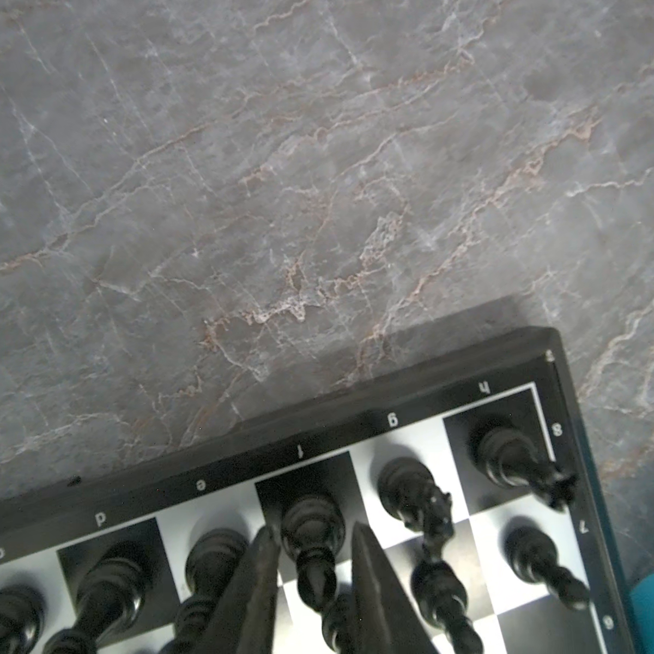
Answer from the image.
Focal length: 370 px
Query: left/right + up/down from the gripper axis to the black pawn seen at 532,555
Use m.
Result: right 0.068 metres, then down 0.020 metres
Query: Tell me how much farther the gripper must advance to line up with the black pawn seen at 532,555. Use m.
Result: approximately 0.010 metres
